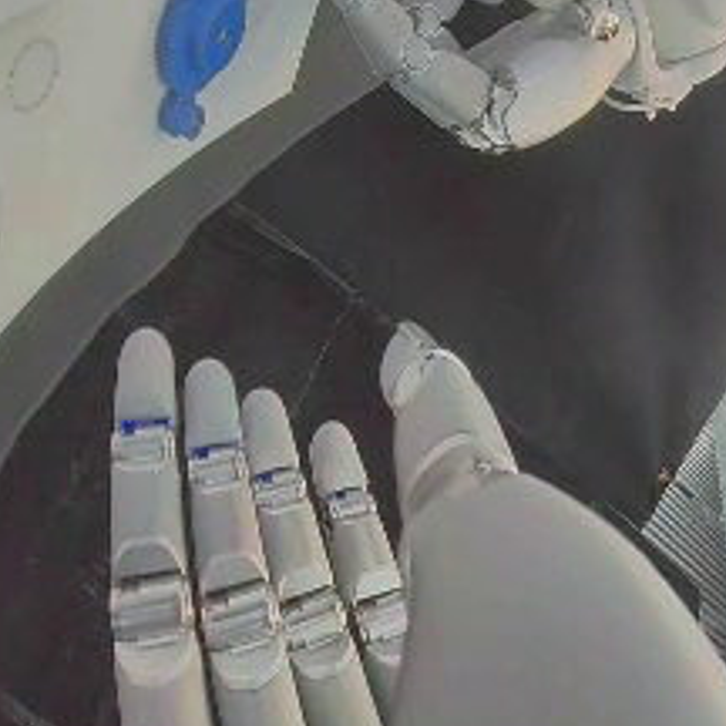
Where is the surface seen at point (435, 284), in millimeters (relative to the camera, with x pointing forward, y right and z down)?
(1153, 178, -162)

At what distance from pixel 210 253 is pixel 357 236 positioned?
1.184 feet

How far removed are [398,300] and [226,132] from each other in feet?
2.911

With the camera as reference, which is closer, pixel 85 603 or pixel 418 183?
pixel 85 603

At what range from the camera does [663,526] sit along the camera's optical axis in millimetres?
1274

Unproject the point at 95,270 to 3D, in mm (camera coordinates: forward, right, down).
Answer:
(256, -159, -50)

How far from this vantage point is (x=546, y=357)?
3.728 ft

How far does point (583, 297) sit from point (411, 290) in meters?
0.435

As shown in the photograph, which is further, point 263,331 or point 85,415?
point 263,331

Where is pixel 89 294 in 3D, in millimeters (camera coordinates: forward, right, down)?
(259, -166, -40)

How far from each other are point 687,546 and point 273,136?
1.644 m

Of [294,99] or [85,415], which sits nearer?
[294,99]

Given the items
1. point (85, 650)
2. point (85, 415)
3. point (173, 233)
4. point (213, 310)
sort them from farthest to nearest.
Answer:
point (213, 310) > point (85, 415) > point (85, 650) > point (173, 233)

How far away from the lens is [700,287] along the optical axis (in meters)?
0.941

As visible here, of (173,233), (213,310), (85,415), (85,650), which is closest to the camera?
(173,233)

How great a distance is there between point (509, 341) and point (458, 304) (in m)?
0.154

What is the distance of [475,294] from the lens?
1132 millimetres

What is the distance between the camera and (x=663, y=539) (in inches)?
48.85

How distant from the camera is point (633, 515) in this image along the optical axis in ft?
4.074

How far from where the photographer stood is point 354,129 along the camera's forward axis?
3.484 feet

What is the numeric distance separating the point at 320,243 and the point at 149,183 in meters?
0.939

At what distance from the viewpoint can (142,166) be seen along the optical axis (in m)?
0.251

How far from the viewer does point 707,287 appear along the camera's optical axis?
0.933 metres
